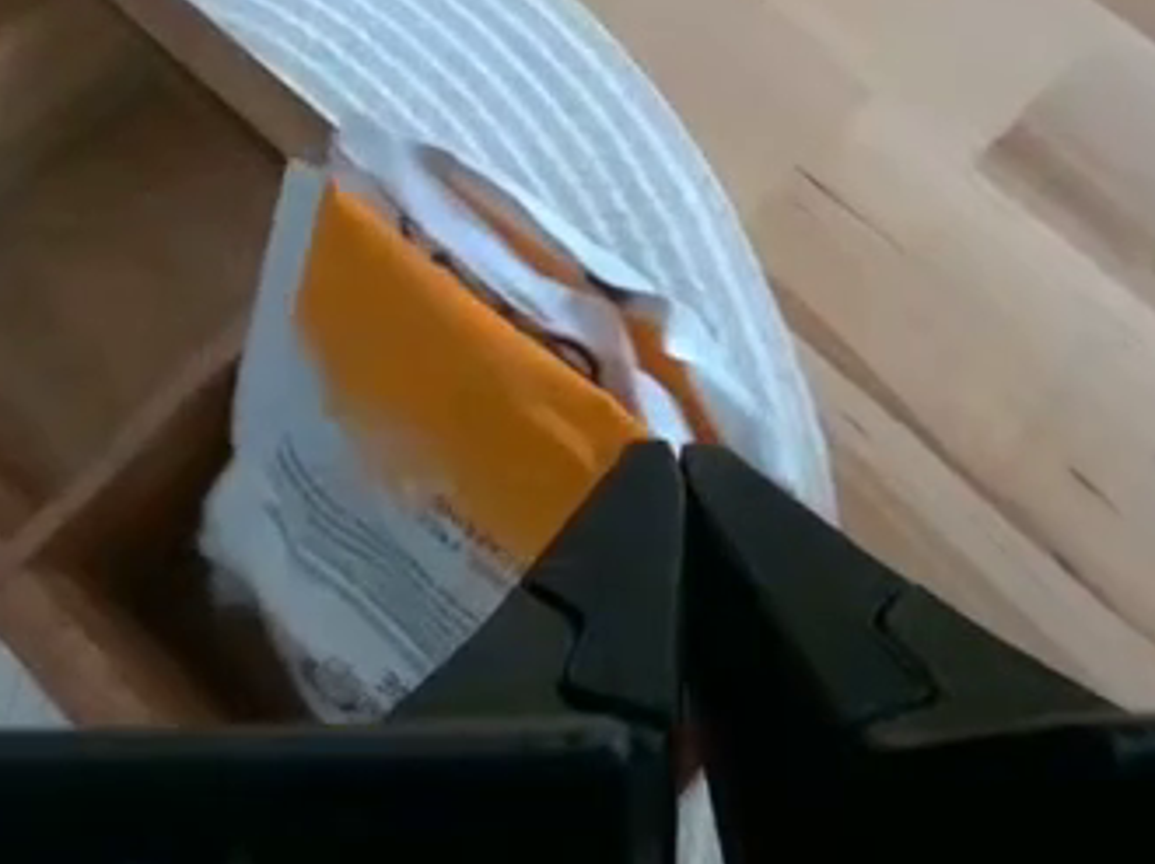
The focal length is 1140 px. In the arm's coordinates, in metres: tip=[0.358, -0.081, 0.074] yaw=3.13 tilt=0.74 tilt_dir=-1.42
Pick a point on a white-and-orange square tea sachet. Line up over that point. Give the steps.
White-and-orange square tea sachet: at (407, 449)
Where the gripper would land: (724, 589)
Gap right in the picture ~ -0.033 m
Gap up in the picture ~ 0.009 m
Picture right, in the arm's axes = (cos(yaw), sin(yaw)) = (cos(3.13), sin(3.13)) = (-1.000, 0.012)
Picture up, in the arm's axes = (-sin(yaw), cos(yaw)) = (-0.012, -1.000)
Move = gap right * picture right + gap up * picture up = -0.033 * (-1.000, 0.012) + 0.009 * (-0.012, -1.000) = (0.033, -0.009) m
Target = tip + move = (0.358, -0.081) + (0.033, -0.009) = (0.391, -0.090) m
Distance to move = sqrt(0.033**2 + (-0.009)**2) = 0.034 m
Lined up to begin with (within 0.02 m)? 0.034 >= 0.02, so no
